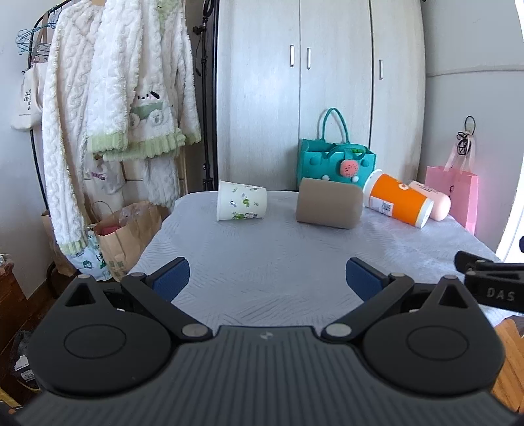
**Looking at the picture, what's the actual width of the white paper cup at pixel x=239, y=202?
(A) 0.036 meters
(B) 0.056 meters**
(B) 0.056 meters

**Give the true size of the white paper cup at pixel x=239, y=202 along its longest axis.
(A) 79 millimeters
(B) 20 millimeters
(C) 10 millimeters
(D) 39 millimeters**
(A) 79 millimeters

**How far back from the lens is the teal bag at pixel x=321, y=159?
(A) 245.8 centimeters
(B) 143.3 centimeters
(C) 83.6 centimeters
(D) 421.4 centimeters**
(C) 83.6 centimeters

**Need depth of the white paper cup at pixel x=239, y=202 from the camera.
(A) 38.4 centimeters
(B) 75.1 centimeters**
(A) 38.4 centimeters

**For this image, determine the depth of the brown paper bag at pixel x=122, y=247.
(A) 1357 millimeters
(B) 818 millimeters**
(B) 818 millimeters

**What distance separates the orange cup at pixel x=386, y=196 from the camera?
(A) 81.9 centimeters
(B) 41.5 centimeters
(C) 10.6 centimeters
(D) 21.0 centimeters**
(B) 41.5 centimeters

